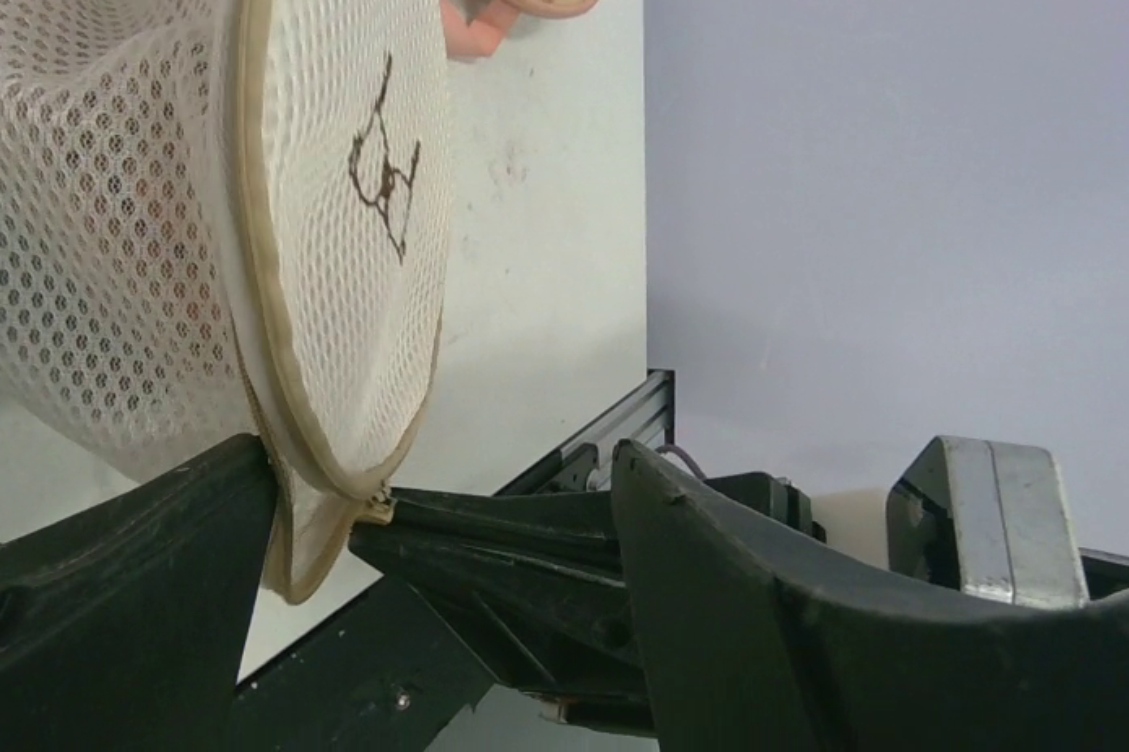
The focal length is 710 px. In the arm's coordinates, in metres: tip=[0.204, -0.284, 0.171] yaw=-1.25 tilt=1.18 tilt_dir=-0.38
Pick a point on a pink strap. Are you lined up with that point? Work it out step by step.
Pink strap: at (473, 38)
Spot straight below the gripper: (46, 392)
Error right in the picture ≈ 0.234 m
Error up in the picture ≈ 0.180 m
Picture right, in the arm's axes = (cos(yaw), sin(yaw)) = (cos(-1.25), sin(-1.25)) = (0.315, -0.949)
Picture up, in the arm's axes = (-sin(yaw), cos(yaw)) = (0.949, 0.315)
Move = error right * picture right + error up * picture up = 0.234 * (0.315, -0.949) + 0.180 * (0.949, 0.315) = (0.245, -0.165) m
New position = tip + move = (0.204, -0.284) + (0.245, -0.165) = (0.449, -0.449) m
Distance to move = sqrt(0.245^2 + (-0.165)^2) = 0.295 m
Lined up (within 0.02 m)? 0.295 >= 0.02, so no
